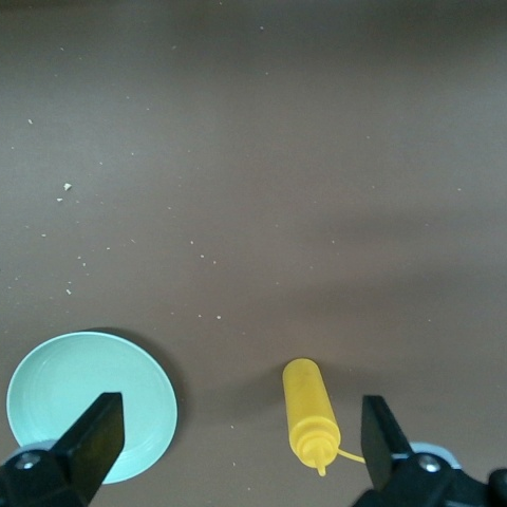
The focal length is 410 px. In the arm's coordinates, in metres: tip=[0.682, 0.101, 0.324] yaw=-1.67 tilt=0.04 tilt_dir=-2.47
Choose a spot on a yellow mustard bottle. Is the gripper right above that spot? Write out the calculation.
Yellow mustard bottle: at (311, 413)
Spot straight below the gripper: (254, 265)
Gap right in the picture: about 0.052 m
Gap up in the picture: about -0.123 m
Picture right, in the arm's axes = (cos(yaw), sin(yaw)) = (cos(-1.67), sin(-1.67)) = (-0.099, -0.995)
Picture up, in the arm's axes = (-sin(yaw), cos(yaw)) = (0.995, -0.099)
Move = gap right * picture right + gap up * picture up = 0.052 * (-0.099, -0.995) + (-0.123) * (0.995, -0.099) = (-0.128, -0.040) m
New position = tip + move = (0.682, 0.101) + (-0.128, -0.040) = (0.554, 0.061) m
Distance to move = sqrt((-0.128)^2 + (-0.040)^2) = 0.134 m
Lined up (within 0.02 m)? 0.134 >= 0.02, so no
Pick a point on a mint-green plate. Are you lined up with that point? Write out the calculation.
Mint-green plate: at (69, 378)
Spot straight below the gripper: (254, 265)
Gap right in the picture: about -0.229 m
Gap up in the picture: about -0.136 m
Picture right, in the arm's axes = (cos(yaw), sin(yaw)) = (cos(-1.67), sin(-1.67)) = (-0.099, -0.995)
Picture up, in the arm's axes = (-sin(yaw), cos(yaw)) = (0.995, -0.099)
Move = gap right * picture right + gap up * picture up = -0.229 * (-0.099, -0.995) + (-0.136) * (0.995, -0.099) = (-0.113, 0.241) m
New position = tip + move = (0.682, 0.101) + (-0.113, 0.241) = (0.569, 0.342) m
Distance to move = sqrt((-0.113)^2 + 0.241^2) = 0.266 m
Lined up (within 0.02 m)? 0.266 >= 0.02, so no
